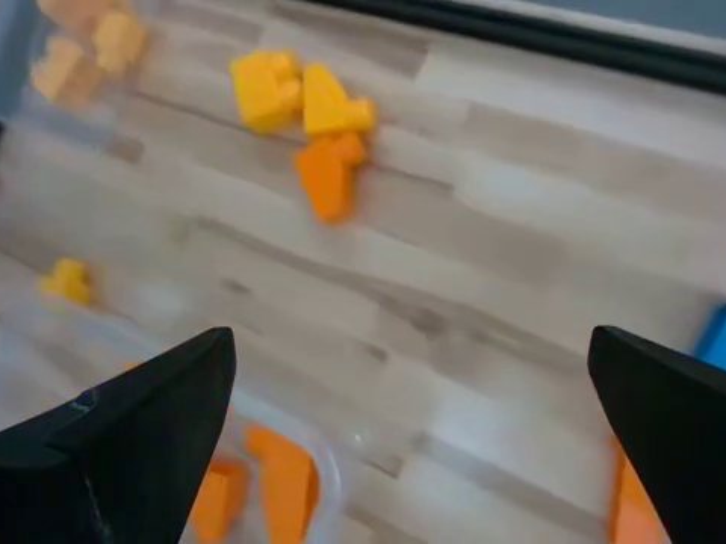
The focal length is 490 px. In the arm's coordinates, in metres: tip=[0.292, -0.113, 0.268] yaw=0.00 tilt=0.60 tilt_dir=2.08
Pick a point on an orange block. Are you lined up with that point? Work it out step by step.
Orange block: at (330, 157)
Spot straight below the gripper: (508, 347)
Gap right in the picture ≈ -0.135 m
Gap up in the picture ≈ 0.154 m
Picture right, in the arm's axes = (cos(yaw), sin(yaw)) = (cos(0.00), sin(0.00)) = (1.000, 0.000)
Picture up, in the arm's axes = (-sin(yaw), cos(yaw)) = (0.000, 1.000)
Move = gap right × picture right + gap up × picture up = -0.135 × (1.000, 0.000) + 0.154 × (0.000, 1.000) = (-0.135, 0.154) m
Target = tip + move = (0.292, -0.113) + (-0.135, 0.154) = (0.157, 0.041) m
Distance to move = √((-0.135)² + 0.154²) = 0.205 m
Lined up (within 0.02 m)? 0.205 ≥ 0.02, so no
